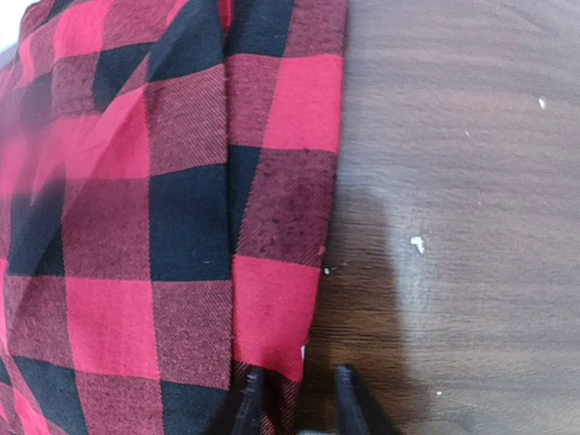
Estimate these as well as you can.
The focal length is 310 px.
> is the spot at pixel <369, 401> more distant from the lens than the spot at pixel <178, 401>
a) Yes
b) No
b) No
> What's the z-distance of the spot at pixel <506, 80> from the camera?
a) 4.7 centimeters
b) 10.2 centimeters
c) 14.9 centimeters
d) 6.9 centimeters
b) 10.2 centimeters
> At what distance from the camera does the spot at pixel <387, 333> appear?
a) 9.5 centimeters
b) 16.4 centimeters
a) 9.5 centimeters
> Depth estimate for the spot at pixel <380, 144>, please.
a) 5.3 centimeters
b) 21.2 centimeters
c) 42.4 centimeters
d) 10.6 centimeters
d) 10.6 centimeters
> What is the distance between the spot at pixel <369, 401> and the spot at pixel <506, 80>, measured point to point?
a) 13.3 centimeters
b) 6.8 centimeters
a) 13.3 centimeters
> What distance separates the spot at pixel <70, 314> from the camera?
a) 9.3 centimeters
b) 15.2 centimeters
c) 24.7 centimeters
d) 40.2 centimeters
a) 9.3 centimeters
